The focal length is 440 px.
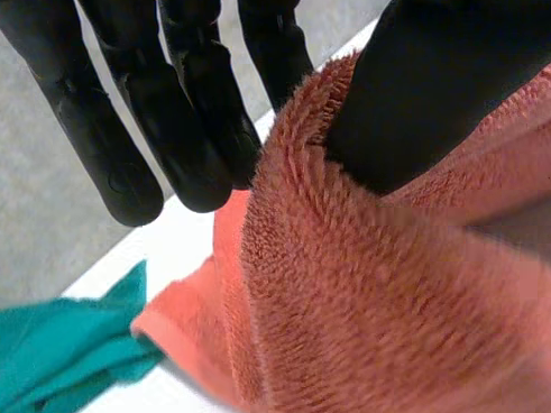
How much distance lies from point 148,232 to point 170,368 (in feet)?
1.09

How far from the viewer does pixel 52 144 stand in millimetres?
602

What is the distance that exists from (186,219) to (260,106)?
0.33 m

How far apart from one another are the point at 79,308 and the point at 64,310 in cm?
1.2

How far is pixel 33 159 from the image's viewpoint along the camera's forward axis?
0.59 metres

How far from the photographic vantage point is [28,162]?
0.59m

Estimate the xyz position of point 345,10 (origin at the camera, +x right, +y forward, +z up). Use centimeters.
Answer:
(14.1, 90.8, 40.0)

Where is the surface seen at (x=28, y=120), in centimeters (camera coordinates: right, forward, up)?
(-33.8, 58.4, 11.8)

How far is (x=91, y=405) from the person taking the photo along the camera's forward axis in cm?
31.4

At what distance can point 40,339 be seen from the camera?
12.34 inches

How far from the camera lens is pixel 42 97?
23.33 inches

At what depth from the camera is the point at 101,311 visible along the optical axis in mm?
320

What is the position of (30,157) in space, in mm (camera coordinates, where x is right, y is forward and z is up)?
(-337, 587, 67)

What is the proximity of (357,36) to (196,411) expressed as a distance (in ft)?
2.71

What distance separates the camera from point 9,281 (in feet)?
1.89

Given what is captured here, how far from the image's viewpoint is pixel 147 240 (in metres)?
0.57
